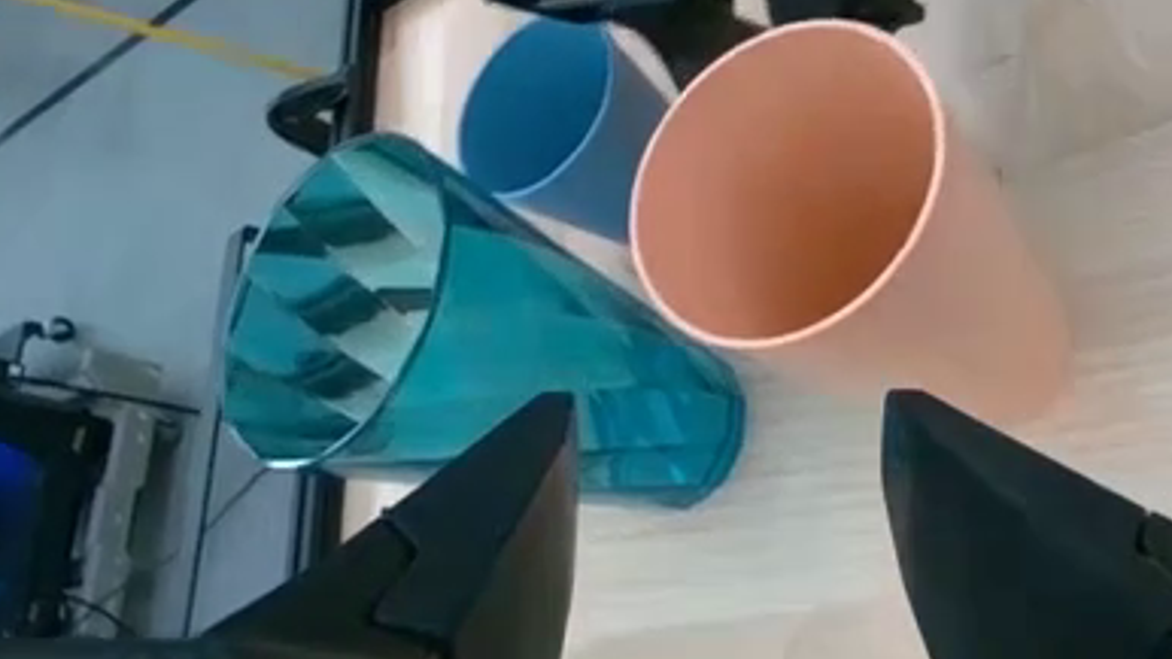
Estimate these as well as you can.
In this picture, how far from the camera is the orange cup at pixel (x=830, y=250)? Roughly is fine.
26cm

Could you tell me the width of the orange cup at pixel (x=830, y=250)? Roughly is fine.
9cm

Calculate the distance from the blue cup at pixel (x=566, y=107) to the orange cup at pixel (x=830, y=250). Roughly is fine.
18cm

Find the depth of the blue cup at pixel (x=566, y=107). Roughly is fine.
41cm

